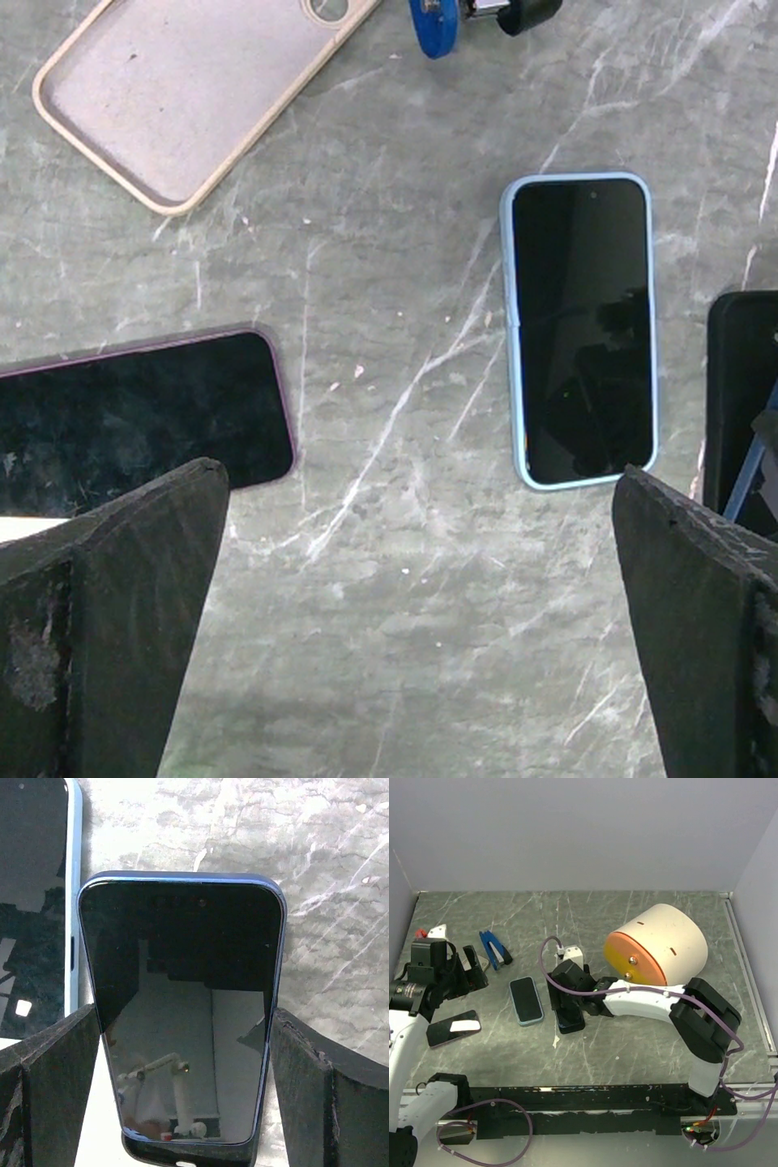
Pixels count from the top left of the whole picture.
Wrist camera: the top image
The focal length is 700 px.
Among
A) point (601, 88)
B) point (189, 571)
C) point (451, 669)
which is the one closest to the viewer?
point (189, 571)

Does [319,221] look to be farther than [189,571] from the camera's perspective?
Yes

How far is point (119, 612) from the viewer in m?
0.104

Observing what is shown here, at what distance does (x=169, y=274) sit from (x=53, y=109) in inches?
3.08

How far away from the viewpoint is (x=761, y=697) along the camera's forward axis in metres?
0.076

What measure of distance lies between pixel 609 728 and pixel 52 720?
366mm

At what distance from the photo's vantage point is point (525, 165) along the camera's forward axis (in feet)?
1.088

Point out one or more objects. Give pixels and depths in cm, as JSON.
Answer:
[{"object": "empty beige case", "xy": [189, 91], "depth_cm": 30.2}]

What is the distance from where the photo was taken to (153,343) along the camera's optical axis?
1.026 feet

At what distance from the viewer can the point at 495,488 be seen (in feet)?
1.148

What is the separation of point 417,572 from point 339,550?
4.1 centimetres

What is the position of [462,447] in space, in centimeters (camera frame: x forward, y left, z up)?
(34.4, -3.7, -2.9)

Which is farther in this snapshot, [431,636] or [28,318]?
[431,636]

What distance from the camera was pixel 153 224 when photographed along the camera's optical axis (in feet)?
1.014

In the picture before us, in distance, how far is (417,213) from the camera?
1.071ft

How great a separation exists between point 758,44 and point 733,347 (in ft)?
0.512

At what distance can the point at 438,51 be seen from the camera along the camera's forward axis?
301 millimetres

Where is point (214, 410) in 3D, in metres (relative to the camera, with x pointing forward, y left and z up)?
(0.318, 0.076, -0.010)
